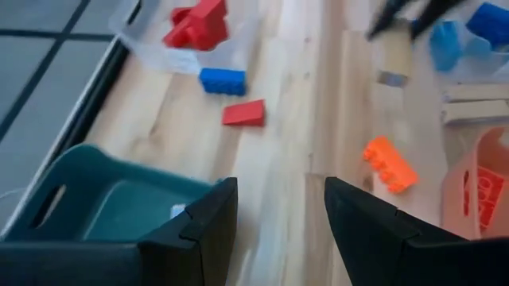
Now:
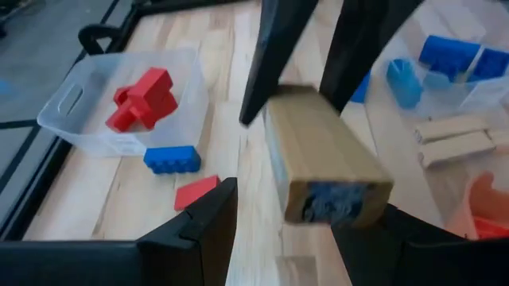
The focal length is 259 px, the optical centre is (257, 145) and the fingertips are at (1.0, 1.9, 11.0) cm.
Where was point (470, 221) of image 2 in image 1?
[473, 167]
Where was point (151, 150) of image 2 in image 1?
[206, 69]
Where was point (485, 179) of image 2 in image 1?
[495, 134]
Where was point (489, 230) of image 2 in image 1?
[488, 177]
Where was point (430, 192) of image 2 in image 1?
[443, 144]
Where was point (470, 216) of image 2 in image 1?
[474, 163]
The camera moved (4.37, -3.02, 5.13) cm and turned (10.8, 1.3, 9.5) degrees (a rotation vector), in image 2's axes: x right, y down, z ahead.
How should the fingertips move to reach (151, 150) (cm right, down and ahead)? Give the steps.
Same point in image 1: (206, 69)
Lens distortion: small
Corrected for the turn = (206, 69) rotated by (-10.8, -1.3, -9.5) degrees = (194, 129)
Parallax in x = 194 − 151 = 43 px
Pixels from centre = 194 − 257 = -63 px
Depth = (focal length × move right − pixels from centre × move ahead) ÷ parallax = (259 × 4.37 − (-63) × 5.13) ÷ 43 = (1131.83 − (-323.19)) ÷ 43 = 1455.02 ÷ 43 = 33.8 cm
Right of the camera = (x − centre x) × depth ÷ focal length = (151 − 257) × 33.8 ÷ 259 = -13.8 cm
Down from the camera = (y − centre y) × depth ÷ focal length = (150 − 145) × 33.8 ÷ 259 = 0.7 cm
From the fingertips = (right, down, depth) − fingertips = (-13.8, 0.7, 33.8) − (1.0, 1.9, 11.0) = (-14.8, -1.2, 22.8) cm
Is that point where the fingertips would close? no
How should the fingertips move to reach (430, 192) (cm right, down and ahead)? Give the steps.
Same point in image 1: (443, 144)
Lens distortion: small, but the point shifts too little to triangulate reliably
Estimated depth ≈ 27.8 cm
Right of the camera ≈ 18.9 cm
Down from the camera ≈ 5.1 cm
From the fingertips = (right, down, depth) − fingertips = (18.9, 5.1, 27.8) − (1.0, 1.9, 11.0) = (17.9, 3.2, 16.8) cm
Is that point where the fingertips would close? no
